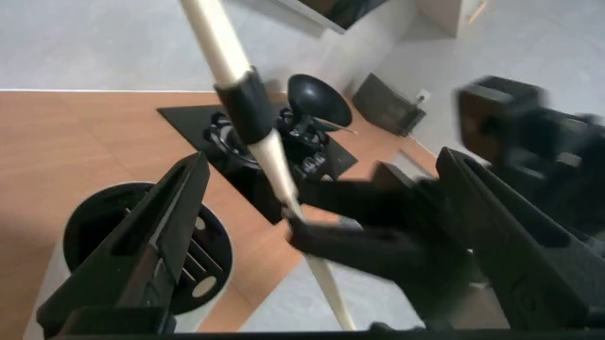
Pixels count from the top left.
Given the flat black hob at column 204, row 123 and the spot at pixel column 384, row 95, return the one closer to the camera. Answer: The flat black hob at column 204, row 123
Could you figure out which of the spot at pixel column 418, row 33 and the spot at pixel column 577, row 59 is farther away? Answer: The spot at pixel column 418, row 33
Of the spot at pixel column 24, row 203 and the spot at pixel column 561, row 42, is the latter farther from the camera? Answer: Yep
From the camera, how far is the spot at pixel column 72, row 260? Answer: 21.8 centimeters
